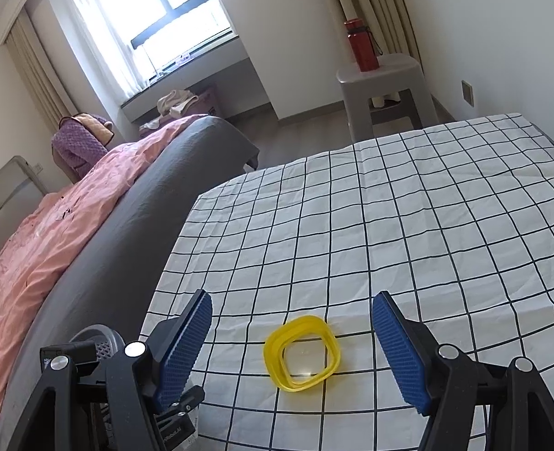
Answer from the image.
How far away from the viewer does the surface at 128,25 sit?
6.8 feet

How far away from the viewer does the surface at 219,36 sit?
6.9 feet

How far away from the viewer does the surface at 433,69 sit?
3.8 feet

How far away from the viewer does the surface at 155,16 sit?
6.7 feet

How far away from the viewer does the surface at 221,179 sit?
3.4 feet

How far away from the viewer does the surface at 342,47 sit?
4.6 feet

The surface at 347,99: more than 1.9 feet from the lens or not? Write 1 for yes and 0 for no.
1

